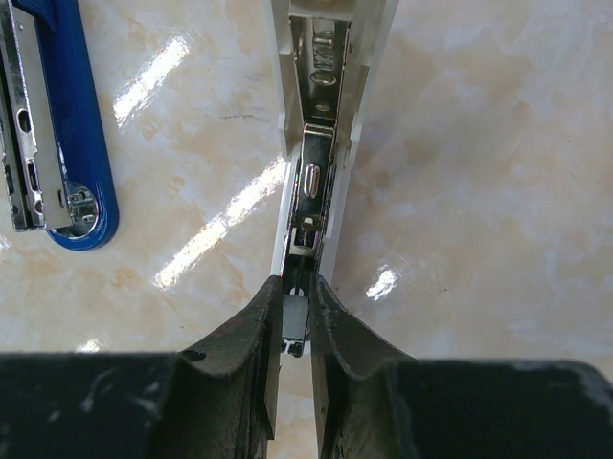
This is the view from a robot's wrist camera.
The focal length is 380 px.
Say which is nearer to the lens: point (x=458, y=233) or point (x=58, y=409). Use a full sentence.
Comparing how far point (x=458, y=233) and point (x=58, y=409) are from the camera, the nearer is point (x=58, y=409).
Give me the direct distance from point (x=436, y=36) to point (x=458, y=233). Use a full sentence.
Point (x=436, y=36) and point (x=458, y=233) are 9.2 cm apart.
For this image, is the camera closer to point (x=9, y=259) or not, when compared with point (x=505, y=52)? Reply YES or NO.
NO
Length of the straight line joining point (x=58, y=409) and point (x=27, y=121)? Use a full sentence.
Point (x=58, y=409) and point (x=27, y=121) sit about 17.5 cm from each other.
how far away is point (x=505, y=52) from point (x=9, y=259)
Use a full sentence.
The segment joining point (x=9, y=259) and point (x=505, y=52) has a length of 26.8 cm.
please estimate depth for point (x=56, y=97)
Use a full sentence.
Point (x=56, y=97) appears at a camera distance of 17.3 cm.
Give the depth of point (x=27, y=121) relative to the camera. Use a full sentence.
The distance from the camera to point (x=27, y=121) is 16.0 cm.
